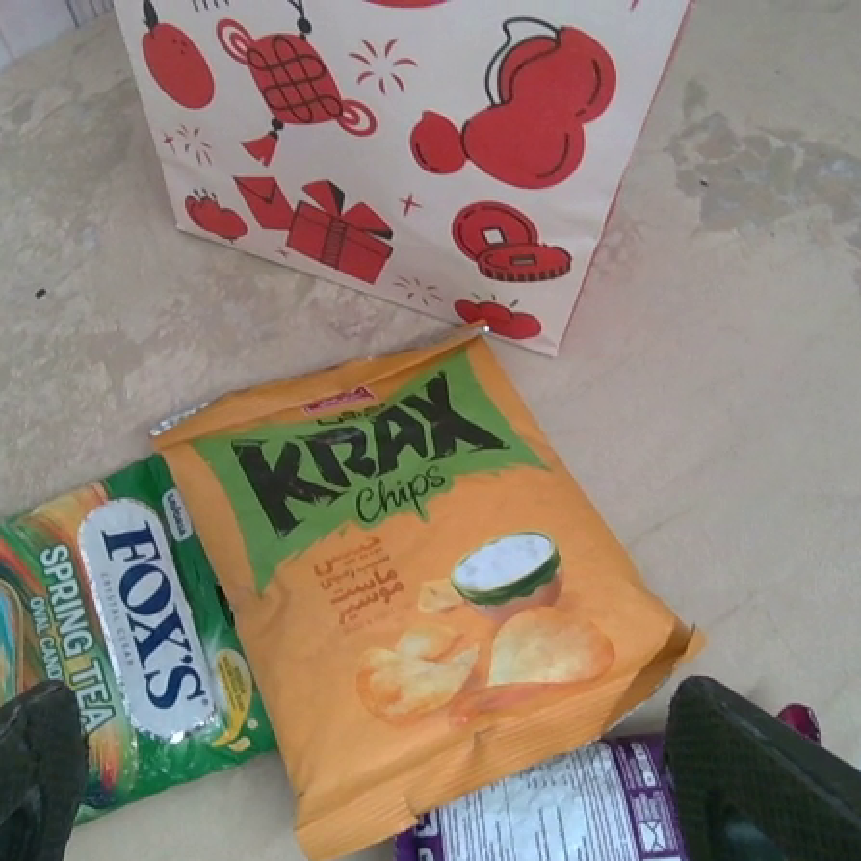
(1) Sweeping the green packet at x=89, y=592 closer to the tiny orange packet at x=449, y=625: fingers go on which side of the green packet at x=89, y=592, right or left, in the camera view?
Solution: left
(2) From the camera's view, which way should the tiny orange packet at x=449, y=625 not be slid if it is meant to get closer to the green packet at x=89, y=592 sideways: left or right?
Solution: right
